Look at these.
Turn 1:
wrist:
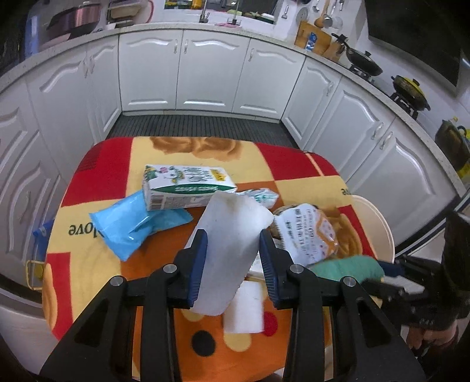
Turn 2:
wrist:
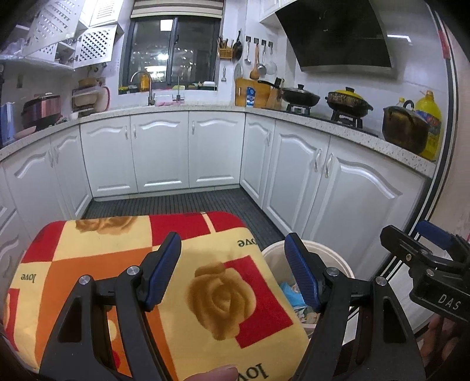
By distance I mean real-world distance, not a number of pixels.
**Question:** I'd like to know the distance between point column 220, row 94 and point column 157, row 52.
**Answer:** 90.5 cm

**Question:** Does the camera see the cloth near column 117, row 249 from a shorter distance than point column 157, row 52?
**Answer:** Yes

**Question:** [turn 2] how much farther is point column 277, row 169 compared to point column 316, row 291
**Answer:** 102.5 cm

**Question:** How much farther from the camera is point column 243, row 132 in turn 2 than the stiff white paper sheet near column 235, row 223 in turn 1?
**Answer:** 136.6 cm

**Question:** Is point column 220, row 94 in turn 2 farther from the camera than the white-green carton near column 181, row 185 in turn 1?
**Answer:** Yes

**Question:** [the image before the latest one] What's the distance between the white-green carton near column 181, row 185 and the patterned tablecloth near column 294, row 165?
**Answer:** 25.9 cm

